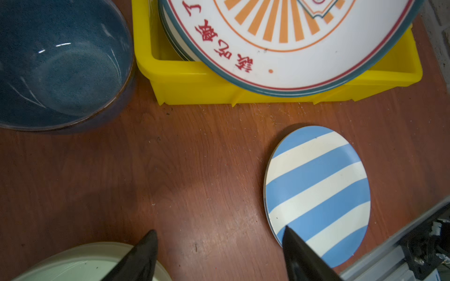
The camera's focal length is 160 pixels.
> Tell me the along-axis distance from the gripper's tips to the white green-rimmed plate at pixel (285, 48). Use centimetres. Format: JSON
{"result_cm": 9.3}
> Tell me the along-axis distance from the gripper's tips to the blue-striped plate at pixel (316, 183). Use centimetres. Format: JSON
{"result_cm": 14.5}
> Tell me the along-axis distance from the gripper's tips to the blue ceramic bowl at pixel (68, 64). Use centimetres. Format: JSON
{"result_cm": 14.7}
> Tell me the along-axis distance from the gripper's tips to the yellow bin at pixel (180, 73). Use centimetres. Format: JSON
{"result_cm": 7.8}
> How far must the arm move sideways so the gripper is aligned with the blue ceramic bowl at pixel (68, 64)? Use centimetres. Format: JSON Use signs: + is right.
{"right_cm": -17.7}
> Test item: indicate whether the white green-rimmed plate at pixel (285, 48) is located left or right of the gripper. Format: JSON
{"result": "right"}
